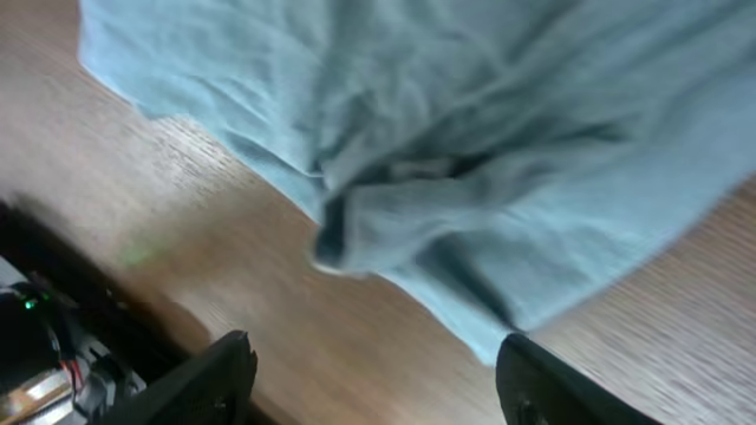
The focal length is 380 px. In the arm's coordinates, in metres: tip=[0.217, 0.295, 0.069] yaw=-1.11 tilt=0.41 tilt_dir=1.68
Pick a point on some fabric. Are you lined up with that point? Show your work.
Fabric: at (502, 139)
Spot straight below the gripper: (437, 255)
Error right in the image: about 0.020 m
Error up in the image: about 0.047 m
Image right, in the arm's axes = (cos(yaw), sin(yaw)) = (cos(-1.11), sin(-1.11)) = (0.445, -0.896)
Image up, in the arm's axes = (-sin(yaw), cos(yaw)) = (0.896, 0.445)
Move = error right * image right + error up * image up = 0.020 * (0.445, -0.896) + 0.047 * (0.896, 0.445) = (0.051, 0.003) m
New position = tip + move = (0.217, 0.295) + (0.051, 0.003) = (0.268, 0.298) m
Distance to move = sqrt(0.051^2 + 0.003^2) = 0.051 m
Lined up (within 0.02 m)? 0.051 >= 0.02, so no
